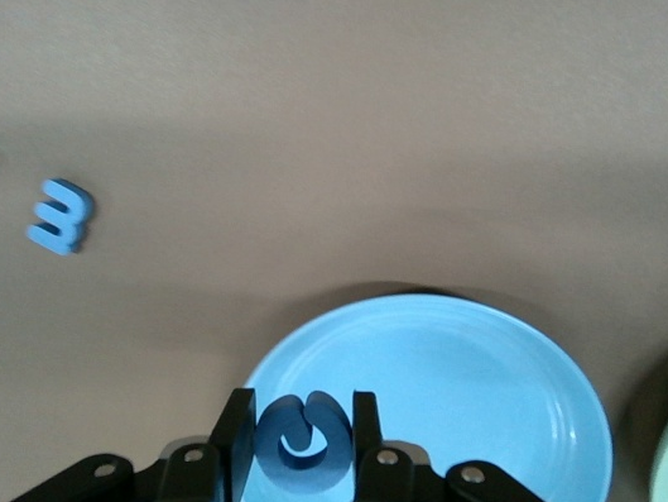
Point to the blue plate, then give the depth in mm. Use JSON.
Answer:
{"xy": [470, 376], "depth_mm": 259}

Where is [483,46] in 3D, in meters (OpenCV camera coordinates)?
(0.068, -0.093, 0.221)

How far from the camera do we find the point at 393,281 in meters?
0.255

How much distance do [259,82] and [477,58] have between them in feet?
0.336

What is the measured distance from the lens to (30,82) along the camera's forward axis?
244 mm

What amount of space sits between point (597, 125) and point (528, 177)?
0.125ft

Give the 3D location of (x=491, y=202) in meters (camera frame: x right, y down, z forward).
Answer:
(0.077, -0.024, 0.240)

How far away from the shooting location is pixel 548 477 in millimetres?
265

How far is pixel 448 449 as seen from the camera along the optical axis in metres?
0.274

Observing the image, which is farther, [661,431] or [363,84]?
[661,431]

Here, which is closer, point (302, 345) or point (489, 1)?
point (489, 1)

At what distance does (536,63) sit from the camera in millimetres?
221

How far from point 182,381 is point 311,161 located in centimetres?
14.8

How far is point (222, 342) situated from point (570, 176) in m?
0.200

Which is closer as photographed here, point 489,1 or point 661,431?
point 489,1

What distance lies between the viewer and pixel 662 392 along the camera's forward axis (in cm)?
25.9

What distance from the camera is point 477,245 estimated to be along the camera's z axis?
0.808ft

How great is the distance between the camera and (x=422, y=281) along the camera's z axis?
0.833 feet
